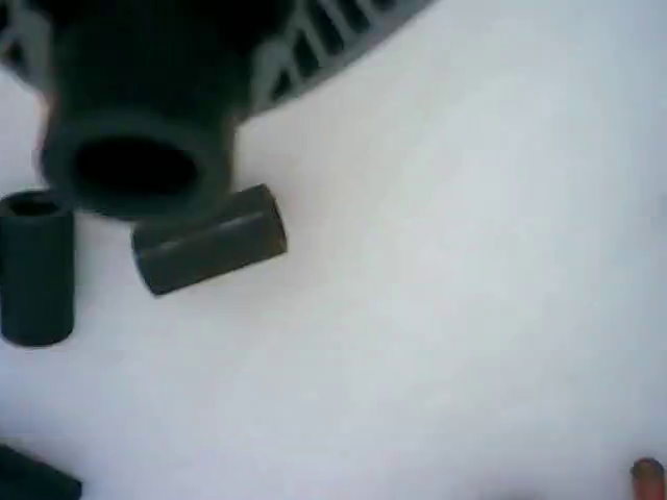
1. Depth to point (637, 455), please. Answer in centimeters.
22.5 cm
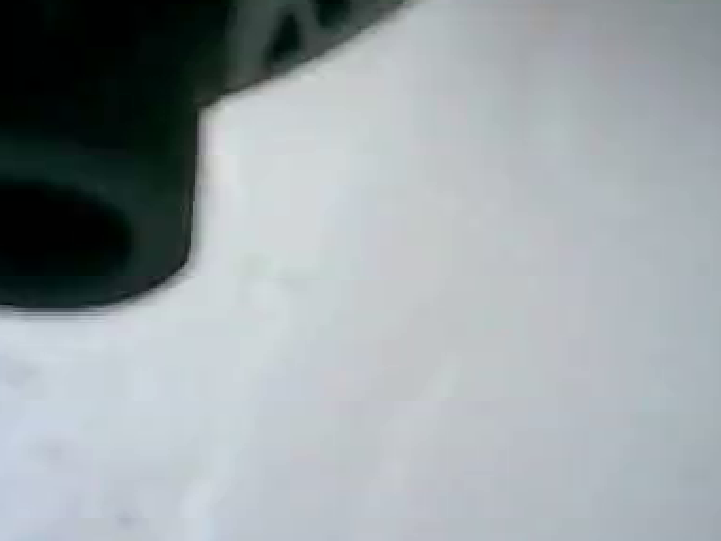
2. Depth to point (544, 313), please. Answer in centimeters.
21.4 cm
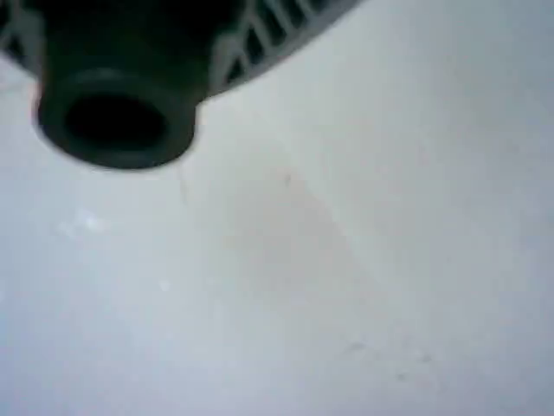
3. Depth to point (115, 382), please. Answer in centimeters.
26.1 cm
